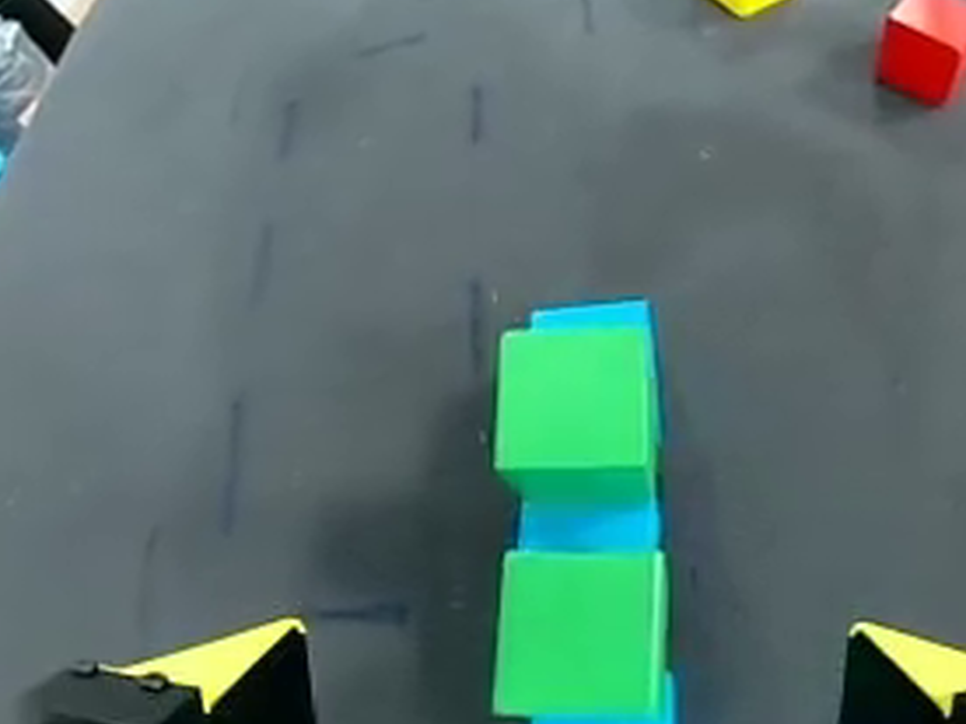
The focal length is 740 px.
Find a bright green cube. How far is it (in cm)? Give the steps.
Position in the image: (582, 613)
Endpoints: (503, 632), (664, 636)
Size in pixels = √((664 − 503)² + (636 − 632)²) = 161 px
Real size ≈ 2.9 cm
Depth = focal length × real size ÷ size in pixels = 740 × 2.9 ÷ 161 = 13.3 cm
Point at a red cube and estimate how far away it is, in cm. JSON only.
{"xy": [932, 33], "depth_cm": 21.4}
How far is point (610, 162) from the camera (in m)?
0.245
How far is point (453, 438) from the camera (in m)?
0.210
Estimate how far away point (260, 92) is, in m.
0.300
